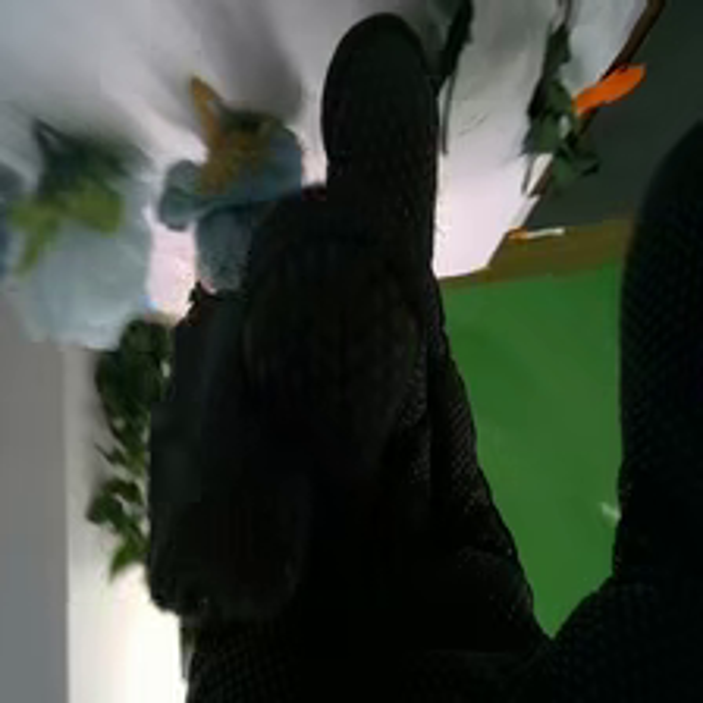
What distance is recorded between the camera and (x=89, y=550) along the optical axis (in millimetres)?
2544

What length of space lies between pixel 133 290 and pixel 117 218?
0.047ft

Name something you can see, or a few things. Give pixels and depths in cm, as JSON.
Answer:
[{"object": "blue-petalled flower", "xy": [240, 177], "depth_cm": 10.9}]

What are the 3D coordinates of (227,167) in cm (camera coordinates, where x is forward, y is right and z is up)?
(11.1, -4.0, 3.2)

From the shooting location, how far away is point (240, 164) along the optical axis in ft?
0.361

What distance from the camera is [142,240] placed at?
0.123 meters

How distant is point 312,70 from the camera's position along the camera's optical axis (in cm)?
10.5

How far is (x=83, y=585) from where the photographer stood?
2.494 meters

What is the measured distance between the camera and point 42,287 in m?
0.109

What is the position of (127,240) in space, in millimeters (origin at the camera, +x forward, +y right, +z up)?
(117, -76, 20)

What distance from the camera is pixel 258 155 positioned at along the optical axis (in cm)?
11.1

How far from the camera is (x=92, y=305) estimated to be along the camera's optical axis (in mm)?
113

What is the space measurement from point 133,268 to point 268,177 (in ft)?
0.168
